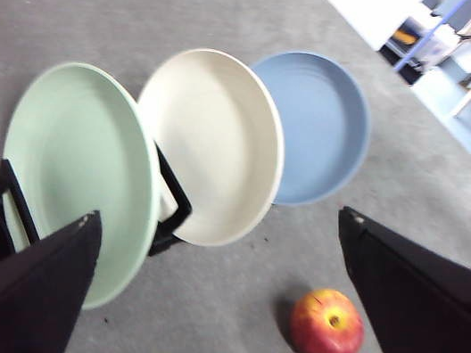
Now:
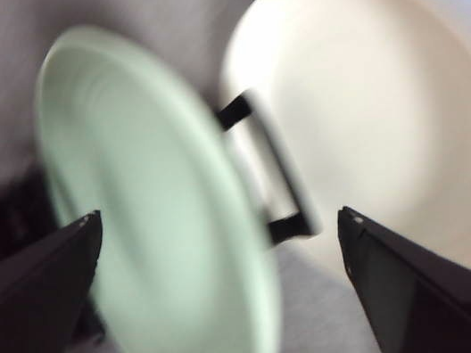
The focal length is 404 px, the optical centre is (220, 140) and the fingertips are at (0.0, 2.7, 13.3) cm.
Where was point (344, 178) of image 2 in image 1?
[203, 182]
